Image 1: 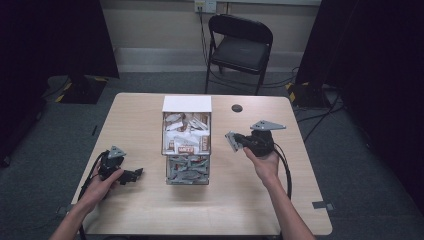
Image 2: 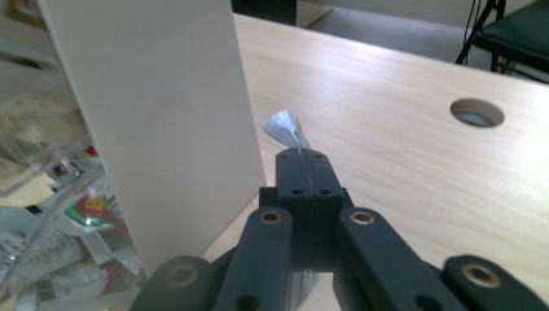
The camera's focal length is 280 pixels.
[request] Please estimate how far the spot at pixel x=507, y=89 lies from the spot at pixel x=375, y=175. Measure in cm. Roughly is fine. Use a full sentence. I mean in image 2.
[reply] The vector from the spot at pixel x=507, y=89 to the spot at pixel x=375, y=175 has a length of 20cm.
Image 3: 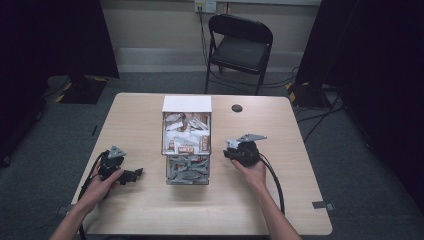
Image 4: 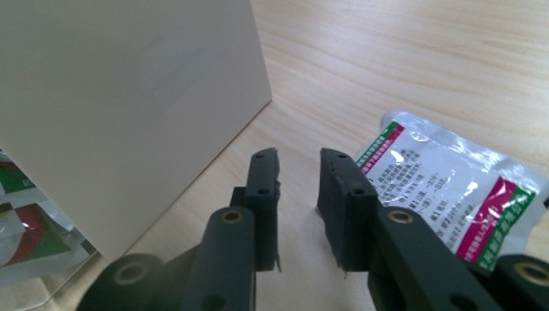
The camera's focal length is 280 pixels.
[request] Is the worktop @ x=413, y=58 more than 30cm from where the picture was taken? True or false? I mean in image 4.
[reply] False.
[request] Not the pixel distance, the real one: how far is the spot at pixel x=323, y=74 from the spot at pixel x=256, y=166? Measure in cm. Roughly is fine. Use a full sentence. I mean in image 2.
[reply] The distance separating the spot at pixel x=323, y=74 and the spot at pixel x=256, y=166 is roughly 20cm.
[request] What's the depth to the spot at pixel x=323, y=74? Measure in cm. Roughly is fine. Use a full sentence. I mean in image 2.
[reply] The camera sees the spot at pixel x=323, y=74 at a depth of 37cm.
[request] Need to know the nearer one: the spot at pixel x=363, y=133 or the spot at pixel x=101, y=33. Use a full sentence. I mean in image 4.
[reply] The spot at pixel x=363, y=133 and the spot at pixel x=101, y=33 differ in depth, and the closer of them is the spot at pixel x=101, y=33.
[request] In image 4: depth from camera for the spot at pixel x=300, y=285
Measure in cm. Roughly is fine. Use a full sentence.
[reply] The spot at pixel x=300, y=285 has a depth from the camera of 12cm.
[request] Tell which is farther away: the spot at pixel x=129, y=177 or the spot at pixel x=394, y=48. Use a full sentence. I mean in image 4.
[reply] Of the two, the spot at pixel x=129, y=177 and the spot at pixel x=394, y=48, the farther is the spot at pixel x=394, y=48.
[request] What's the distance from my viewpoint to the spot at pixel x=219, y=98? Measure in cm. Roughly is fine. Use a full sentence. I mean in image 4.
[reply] The camera's distance to the spot at pixel x=219, y=98 comes out to 14cm.
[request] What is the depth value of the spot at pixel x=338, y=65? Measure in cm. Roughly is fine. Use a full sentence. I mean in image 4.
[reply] The range from the camera to the spot at pixel x=338, y=65 is 19cm.
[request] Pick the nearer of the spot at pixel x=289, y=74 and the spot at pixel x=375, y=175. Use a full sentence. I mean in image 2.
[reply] Weighing the spot at pixel x=289, y=74 against the spot at pixel x=375, y=175 for camera distance, the nearer is the spot at pixel x=375, y=175.
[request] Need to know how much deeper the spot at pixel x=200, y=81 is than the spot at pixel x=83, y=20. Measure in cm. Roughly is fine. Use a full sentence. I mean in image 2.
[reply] The distance from the camera to the spot at pixel x=200, y=81 exceeds that to the spot at pixel x=83, y=20 by 5cm.
